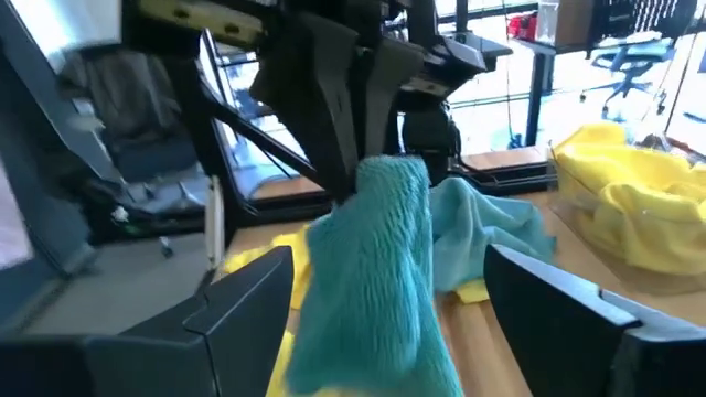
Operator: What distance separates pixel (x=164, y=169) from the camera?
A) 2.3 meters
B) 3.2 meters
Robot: A
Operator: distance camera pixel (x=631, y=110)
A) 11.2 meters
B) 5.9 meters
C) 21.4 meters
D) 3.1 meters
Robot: D
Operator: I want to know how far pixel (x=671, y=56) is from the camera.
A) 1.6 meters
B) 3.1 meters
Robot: B
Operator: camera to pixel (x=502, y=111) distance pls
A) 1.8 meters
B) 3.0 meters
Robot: B
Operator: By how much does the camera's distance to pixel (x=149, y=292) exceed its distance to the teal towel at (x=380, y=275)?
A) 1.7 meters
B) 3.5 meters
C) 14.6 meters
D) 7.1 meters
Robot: A
